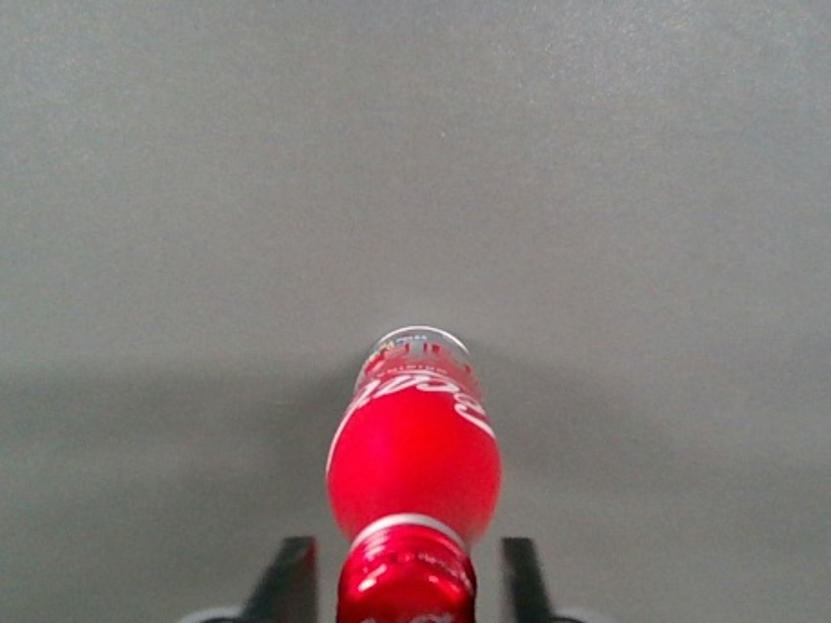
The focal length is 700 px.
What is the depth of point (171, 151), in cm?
28.7
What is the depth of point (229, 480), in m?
0.31
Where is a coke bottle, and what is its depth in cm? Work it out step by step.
Position in the image: (411, 469)
Endpoints: (332, 506), (495, 506)
Apparent size = 495 - 332 = 163 px
Actual size ≈ 4.0 cm
Depth = focal length * actual size / apparent size = 700 * 4.0 / 163 = 17.2 cm
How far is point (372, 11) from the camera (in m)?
0.28
